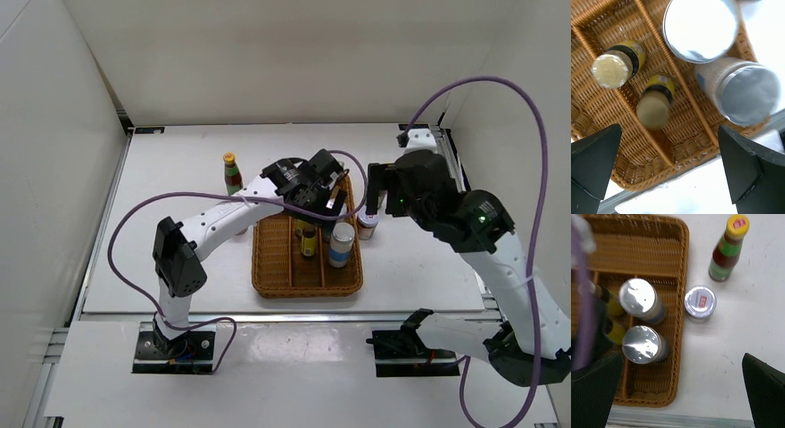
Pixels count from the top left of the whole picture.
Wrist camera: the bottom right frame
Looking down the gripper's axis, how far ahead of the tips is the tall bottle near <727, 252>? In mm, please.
246
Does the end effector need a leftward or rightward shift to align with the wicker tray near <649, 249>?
left
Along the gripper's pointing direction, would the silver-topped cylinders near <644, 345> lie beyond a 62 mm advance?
yes
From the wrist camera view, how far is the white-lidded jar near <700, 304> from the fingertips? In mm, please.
243
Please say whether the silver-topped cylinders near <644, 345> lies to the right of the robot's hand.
no
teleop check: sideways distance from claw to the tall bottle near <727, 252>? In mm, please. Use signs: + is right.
+68
